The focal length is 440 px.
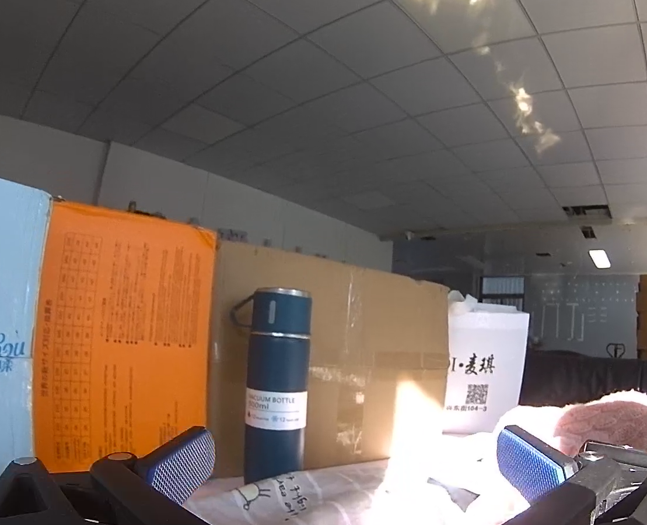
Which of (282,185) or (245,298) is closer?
(245,298)

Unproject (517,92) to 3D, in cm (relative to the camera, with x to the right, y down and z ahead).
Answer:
(120.0, -112.7, 245.5)

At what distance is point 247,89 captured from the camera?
2804 millimetres

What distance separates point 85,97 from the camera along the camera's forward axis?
9.053 ft

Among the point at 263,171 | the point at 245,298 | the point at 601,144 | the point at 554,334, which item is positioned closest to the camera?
the point at 245,298

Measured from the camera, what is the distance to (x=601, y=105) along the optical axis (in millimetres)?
2314

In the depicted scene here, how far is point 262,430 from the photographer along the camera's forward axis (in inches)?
15.58

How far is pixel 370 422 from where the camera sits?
1.839ft

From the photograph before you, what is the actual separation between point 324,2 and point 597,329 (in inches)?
188.26

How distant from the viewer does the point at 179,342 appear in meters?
0.41

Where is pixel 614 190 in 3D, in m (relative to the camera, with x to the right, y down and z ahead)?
(2.723, -0.782, 3.461)

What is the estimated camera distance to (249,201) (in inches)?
180.52

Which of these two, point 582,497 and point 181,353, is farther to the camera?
point 181,353

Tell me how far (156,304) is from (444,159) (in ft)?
11.65

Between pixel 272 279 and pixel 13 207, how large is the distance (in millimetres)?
295

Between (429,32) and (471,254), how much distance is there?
397.1cm

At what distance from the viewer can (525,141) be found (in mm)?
3034

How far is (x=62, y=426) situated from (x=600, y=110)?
313.8cm

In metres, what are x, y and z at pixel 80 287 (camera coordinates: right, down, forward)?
(-0.223, 0.016, 0.355)

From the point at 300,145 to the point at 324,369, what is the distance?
3.32 meters

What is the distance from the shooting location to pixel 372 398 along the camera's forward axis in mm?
564

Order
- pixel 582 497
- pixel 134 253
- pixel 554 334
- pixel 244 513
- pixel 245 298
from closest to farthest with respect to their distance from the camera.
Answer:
pixel 582 497
pixel 244 513
pixel 134 253
pixel 245 298
pixel 554 334

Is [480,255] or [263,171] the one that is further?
[480,255]
